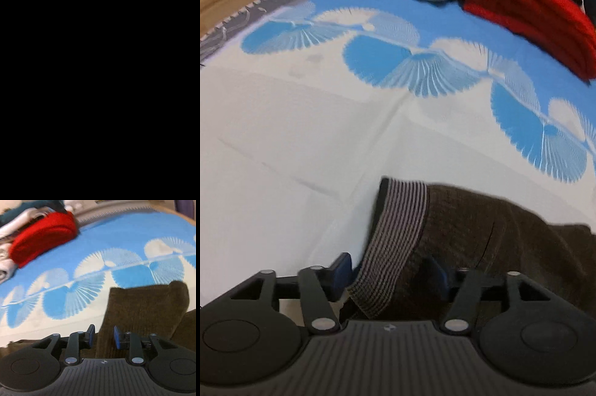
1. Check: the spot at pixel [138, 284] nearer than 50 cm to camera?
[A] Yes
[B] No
A
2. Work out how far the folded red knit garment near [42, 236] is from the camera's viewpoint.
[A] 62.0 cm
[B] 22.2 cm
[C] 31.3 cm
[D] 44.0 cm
A
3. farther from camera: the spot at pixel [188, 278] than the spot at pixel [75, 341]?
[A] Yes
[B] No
A
